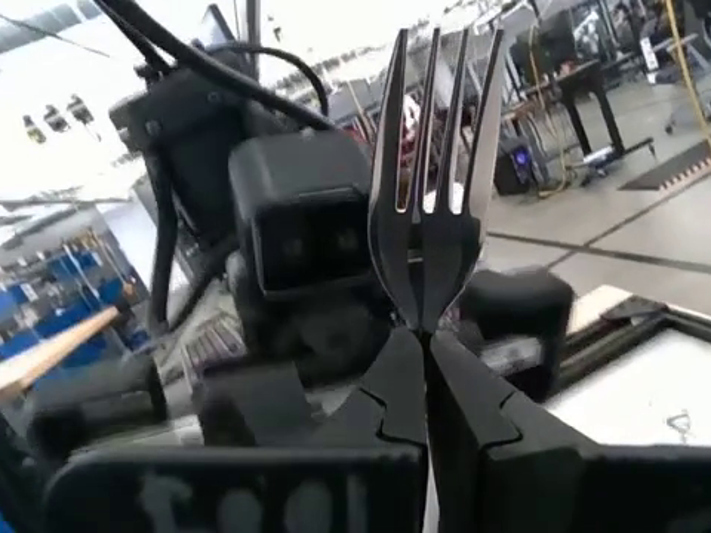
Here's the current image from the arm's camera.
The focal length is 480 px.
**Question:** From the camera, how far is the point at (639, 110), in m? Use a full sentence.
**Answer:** The point at (639, 110) lies at roughly 4.944 meters from the camera.

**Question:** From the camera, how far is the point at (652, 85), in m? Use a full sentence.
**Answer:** The point at (652, 85) lies at roughly 4.788 meters from the camera.

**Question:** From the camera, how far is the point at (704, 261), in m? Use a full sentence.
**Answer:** The point at (704, 261) lies at roughly 2.295 meters from the camera.

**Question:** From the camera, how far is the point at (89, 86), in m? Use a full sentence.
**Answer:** The point at (89, 86) lies at roughly 4.579 meters from the camera.

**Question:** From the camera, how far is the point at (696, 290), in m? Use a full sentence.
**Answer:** The point at (696, 290) lies at roughly 2.111 meters from the camera.

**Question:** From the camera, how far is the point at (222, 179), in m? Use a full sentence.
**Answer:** The point at (222, 179) lies at roughly 0.209 meters from the camera.

